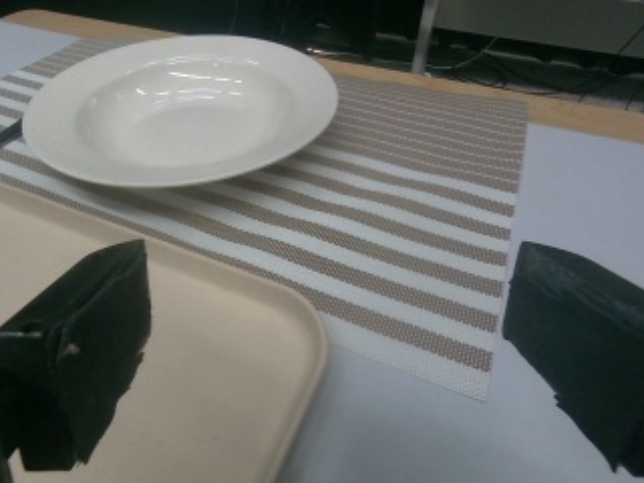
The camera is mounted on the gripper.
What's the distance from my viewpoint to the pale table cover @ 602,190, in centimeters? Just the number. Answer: 29.9
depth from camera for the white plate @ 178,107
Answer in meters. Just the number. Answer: 0.337
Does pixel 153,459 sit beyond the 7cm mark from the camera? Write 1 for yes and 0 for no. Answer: 1
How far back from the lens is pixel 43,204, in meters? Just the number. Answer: 0.242
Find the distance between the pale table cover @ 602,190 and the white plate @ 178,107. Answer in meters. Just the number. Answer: 0.307
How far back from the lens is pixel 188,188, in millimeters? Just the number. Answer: 279
